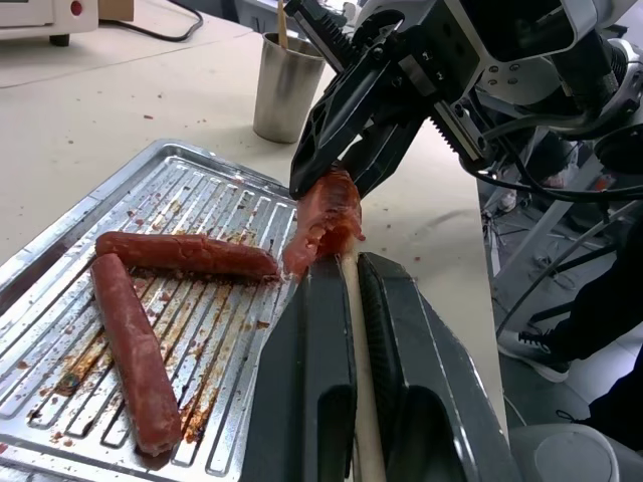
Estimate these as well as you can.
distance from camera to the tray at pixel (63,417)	141 mm
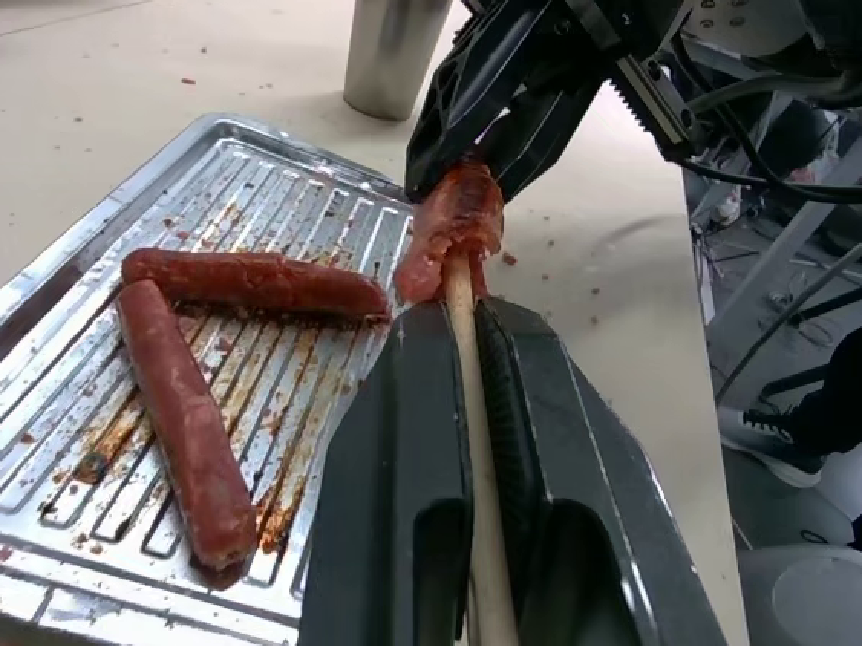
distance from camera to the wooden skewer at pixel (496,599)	65 mm
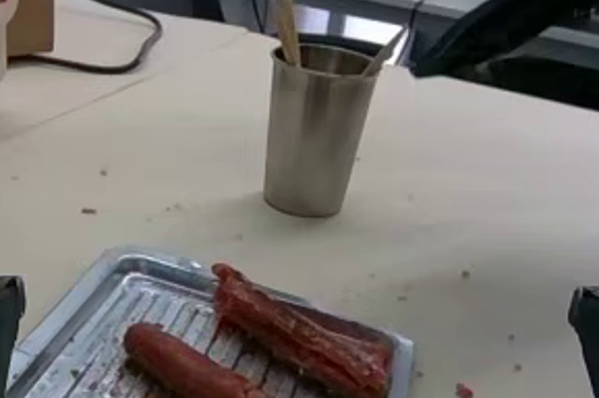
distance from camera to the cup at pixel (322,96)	419 mm
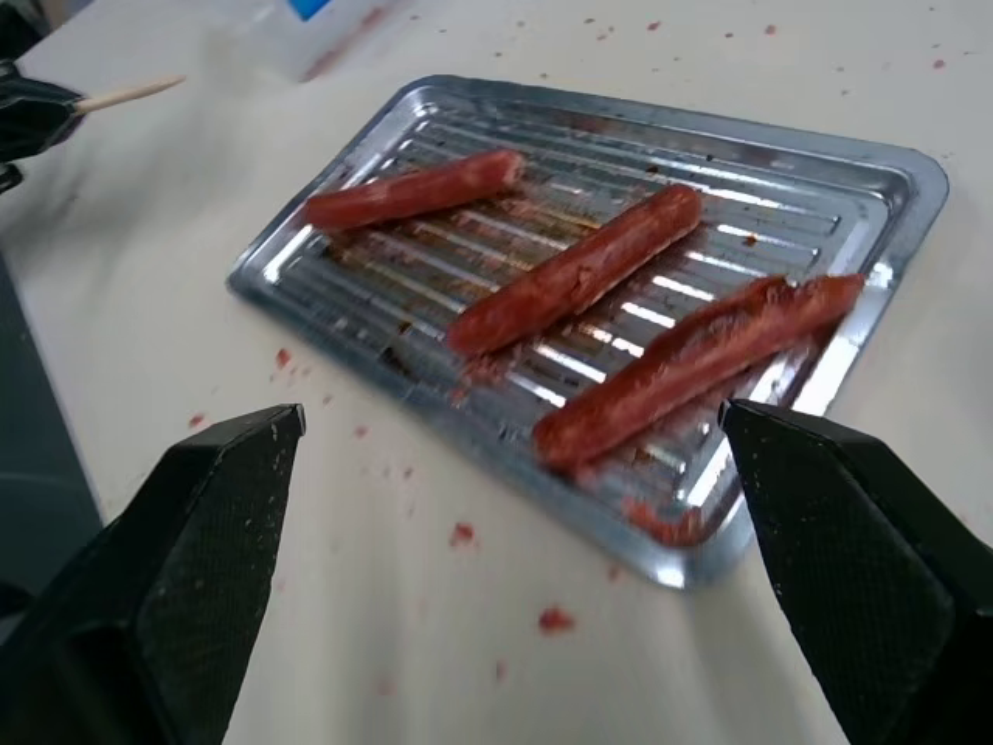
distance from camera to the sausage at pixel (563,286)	197 mm
